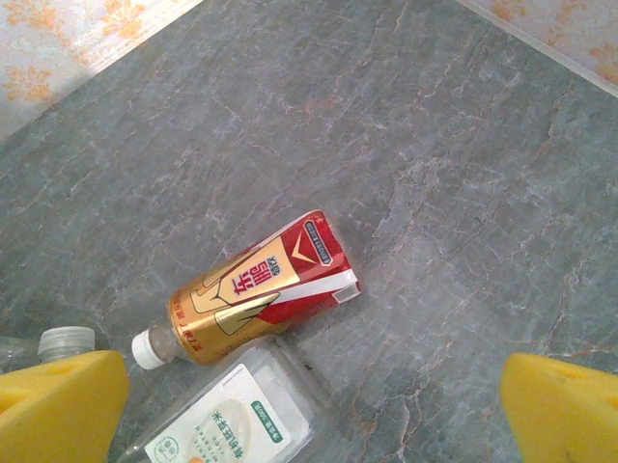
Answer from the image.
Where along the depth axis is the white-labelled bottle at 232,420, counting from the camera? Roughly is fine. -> 25 centimetres
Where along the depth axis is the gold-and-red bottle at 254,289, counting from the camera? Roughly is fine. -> 27 centimetres
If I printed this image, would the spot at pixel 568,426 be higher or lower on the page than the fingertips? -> lower
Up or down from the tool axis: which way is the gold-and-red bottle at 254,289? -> down
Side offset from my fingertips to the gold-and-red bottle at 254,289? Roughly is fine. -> left by 4 centimetres
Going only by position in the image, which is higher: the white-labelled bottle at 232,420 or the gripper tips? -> the gripper tips
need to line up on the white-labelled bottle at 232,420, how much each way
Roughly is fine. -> left by 5 centimetres, down by 15 centimetres
